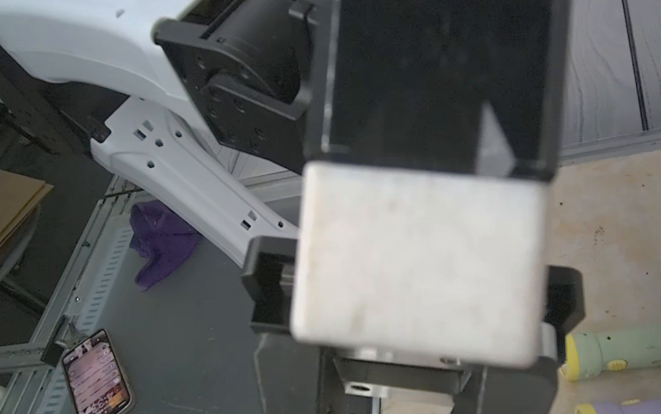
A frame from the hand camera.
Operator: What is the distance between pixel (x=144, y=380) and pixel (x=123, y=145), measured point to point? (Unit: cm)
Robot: 36.7 cm.
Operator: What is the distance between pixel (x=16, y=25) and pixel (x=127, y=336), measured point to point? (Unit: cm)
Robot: 46.0 cm.
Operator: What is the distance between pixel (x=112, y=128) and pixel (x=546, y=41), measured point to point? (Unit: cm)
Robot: 35.3 cm.
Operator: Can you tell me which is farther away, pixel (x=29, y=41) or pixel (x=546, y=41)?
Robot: Pixel (x=29, y=41).
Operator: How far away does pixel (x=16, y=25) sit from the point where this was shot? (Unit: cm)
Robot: 30.1 cm.
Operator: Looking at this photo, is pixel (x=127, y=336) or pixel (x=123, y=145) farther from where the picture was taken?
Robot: Pixel (x=127, y=336).
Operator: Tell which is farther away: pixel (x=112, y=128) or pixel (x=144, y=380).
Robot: Pixel (x=144, y=380).
